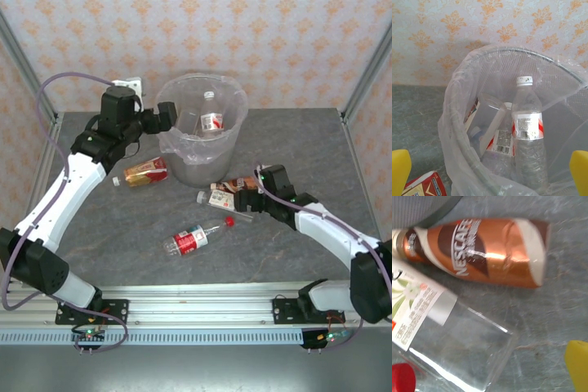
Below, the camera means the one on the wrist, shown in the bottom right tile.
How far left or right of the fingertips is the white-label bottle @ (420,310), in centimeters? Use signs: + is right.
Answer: -4.6
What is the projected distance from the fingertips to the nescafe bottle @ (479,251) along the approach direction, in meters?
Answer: 0.066
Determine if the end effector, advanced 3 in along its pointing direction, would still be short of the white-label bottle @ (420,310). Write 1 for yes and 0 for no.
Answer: 0
